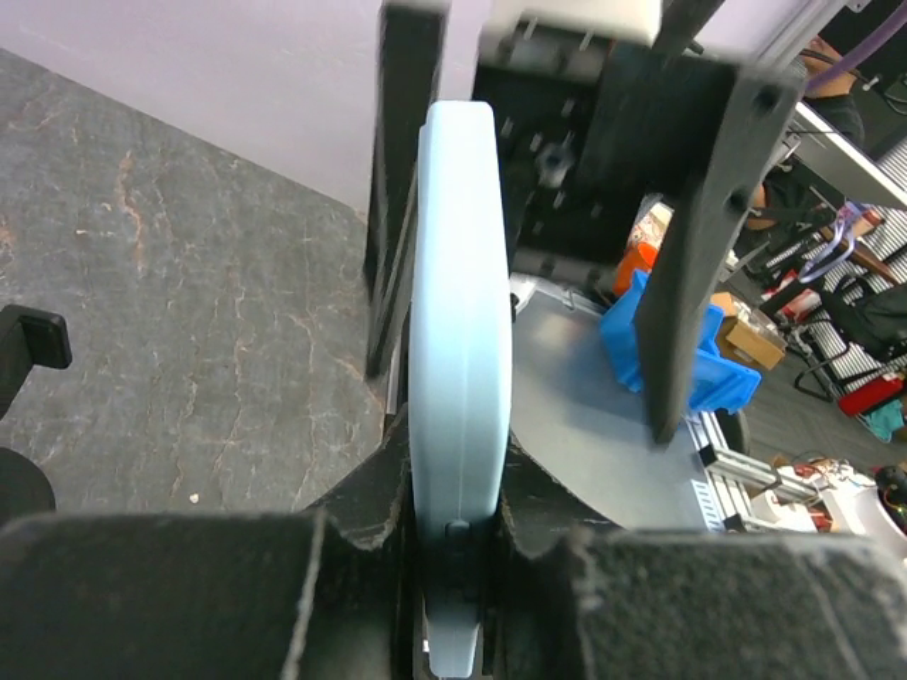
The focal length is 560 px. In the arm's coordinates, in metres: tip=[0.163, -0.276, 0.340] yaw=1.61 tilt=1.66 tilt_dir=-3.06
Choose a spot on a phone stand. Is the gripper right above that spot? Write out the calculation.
Phone stand: pixel (31, 347)
Going straight down, the gripper lands: below the image
Gap right in the image ≈ -0.148 m
Gap up in the image ≈ 0.090 m
Image right, in the arm's axes = (cos(yaw), sin(yaw)) = (cos(1.61), sin(1.61)) = (-0.039, 0.999)
Image up, in the arm's axes = (-sin(yaw), cos(yaw)) = (-0.999, -0.039)
Move = gap right × image right + gap up × image up = -0.148 × (-0.039, 0.999) + 0.090 × (-0.999, -0.039) = (-0.084, -0.151) m
Target = tip + move = (0.163, -0.276) + (-0.084, -0.151) = (0.079, -0.427) m
Length of the move = √((-0.084)² + (-0.151)²) = 0.173 m
Lined up (within 0.02 m)? 0.173 ≥ 0.02, so no
